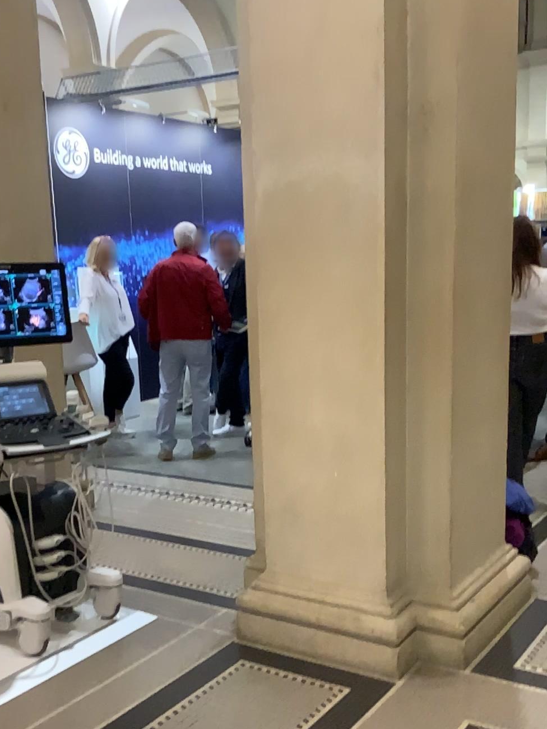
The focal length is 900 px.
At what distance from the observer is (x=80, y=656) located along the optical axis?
3.42m

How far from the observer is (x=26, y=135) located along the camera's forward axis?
503 centimetres

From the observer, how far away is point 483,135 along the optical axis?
3.40 metres

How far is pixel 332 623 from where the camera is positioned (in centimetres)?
332

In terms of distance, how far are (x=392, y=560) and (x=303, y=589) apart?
0.36 m

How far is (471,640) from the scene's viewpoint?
3.34m

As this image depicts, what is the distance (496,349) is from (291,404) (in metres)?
0.82

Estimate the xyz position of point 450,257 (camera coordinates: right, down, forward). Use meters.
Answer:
(0.65, -0.39, 3.34)

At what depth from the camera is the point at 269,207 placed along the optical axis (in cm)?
334

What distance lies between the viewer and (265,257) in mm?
3375

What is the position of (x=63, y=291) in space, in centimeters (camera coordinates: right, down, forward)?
(-88, -31, 381)

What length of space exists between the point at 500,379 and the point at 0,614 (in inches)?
84.8

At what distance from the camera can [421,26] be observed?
316 centimetres

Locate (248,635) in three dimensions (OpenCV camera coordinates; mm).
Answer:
(-99, 1089, 3533)

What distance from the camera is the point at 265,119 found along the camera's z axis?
330 cm

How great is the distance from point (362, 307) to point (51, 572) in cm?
168

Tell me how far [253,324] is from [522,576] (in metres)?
1.61
